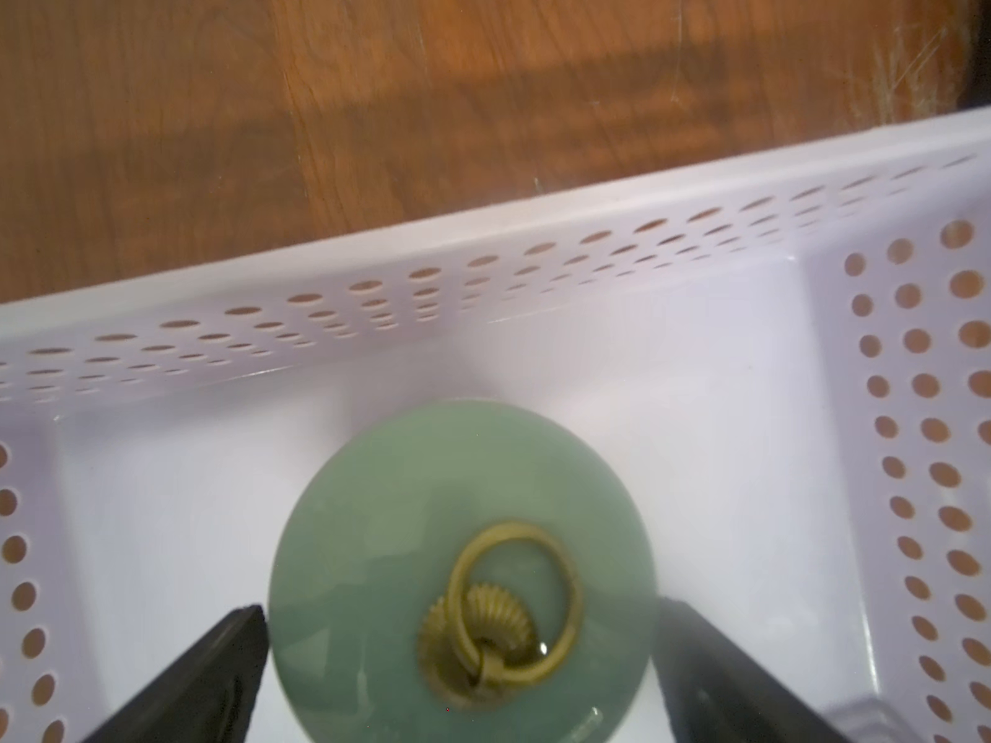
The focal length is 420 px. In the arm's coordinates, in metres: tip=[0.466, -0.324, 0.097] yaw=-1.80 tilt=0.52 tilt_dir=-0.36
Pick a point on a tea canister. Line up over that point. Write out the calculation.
Tea canister: pixel (423, 488)
Where the gripper would land: (463, 614)
Gap right in the picture ≈ -0.008 m
Gap up in the picture ≈ 0.030 m
Picture right, in the arm's axes = (cos(yaw), sin(yaw)) = (cos(-1.80), sin(-1.80)) = (-0.227, -0.974)
Picture up, in the arm's axes = (-sin(yaw), cos(yaw)) = (0.974, -0.227)
Move = gap right × picture right + gap up × picture up = -0.008 × (-0.227, -0.974) + 0.030 × (0.974, -0.227) = (0.031, 0.001) m
Target = tip + move = (0.466, -0.324) + (0.031, 0.001) = (0.497, -0.323) m
Distance to move = √(0.031² + 0.001²) = 0.031 m
Lined up to begin with (within 0.02 m)? 0.031 ≥ 0.02, so no
